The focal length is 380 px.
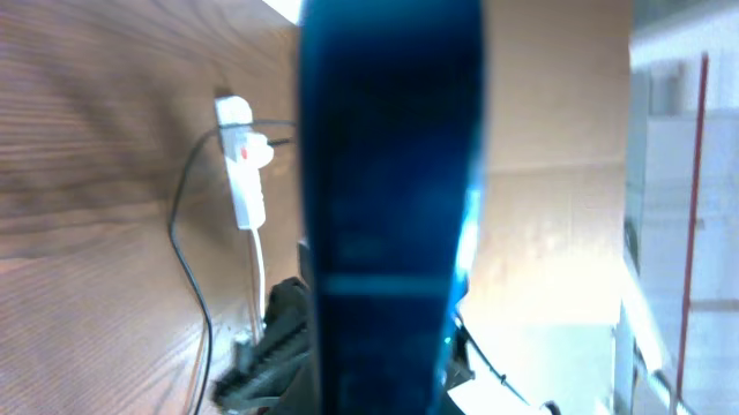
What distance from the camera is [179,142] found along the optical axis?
0.474 meters

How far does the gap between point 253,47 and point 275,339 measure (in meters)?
0.608

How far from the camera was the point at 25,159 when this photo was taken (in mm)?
287

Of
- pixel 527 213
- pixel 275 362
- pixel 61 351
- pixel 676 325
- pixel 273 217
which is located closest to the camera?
pixel 275 362

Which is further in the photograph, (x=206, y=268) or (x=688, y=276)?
(x=688, y=276)

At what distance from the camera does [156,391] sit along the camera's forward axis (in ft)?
1.338

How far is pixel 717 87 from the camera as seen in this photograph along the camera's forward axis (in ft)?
8.673

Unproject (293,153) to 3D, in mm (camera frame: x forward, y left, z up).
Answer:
(893, 187, 129)

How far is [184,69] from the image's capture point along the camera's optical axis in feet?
1.612

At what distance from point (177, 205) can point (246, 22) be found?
0.403 m

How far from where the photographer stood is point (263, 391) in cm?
25.3

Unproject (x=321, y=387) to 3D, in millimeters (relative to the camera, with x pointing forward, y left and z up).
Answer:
(60, 8, -29)

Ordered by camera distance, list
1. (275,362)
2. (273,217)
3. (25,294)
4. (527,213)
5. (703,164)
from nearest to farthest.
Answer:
(275,362) → (25,294) → (273,217) → (527,213) → (703,164)

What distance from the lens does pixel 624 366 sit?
3405 mm

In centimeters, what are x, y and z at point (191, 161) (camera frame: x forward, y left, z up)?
(49.6, 24.1, 6.1)

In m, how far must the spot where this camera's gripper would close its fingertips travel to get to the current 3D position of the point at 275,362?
0.186

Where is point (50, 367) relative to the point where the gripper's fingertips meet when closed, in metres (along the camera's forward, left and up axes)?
(0.201, 0.256, -0.093)

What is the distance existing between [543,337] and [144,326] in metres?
3.789

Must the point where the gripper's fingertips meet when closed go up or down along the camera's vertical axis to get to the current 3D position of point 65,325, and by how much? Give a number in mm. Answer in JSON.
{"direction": "down", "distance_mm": 65}

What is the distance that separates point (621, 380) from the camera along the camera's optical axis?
343.4cm

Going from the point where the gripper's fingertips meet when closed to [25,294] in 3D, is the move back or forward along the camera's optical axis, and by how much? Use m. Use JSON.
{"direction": "forward", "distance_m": 0.186}

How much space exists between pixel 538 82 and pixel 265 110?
2.020 ft

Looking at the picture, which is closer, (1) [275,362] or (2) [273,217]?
(1) [275,362]

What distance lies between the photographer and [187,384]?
459 millimetres

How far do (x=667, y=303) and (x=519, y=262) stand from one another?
9.794 feet

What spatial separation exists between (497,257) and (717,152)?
9.654 ft

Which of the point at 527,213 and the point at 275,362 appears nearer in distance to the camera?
the point at 275,362
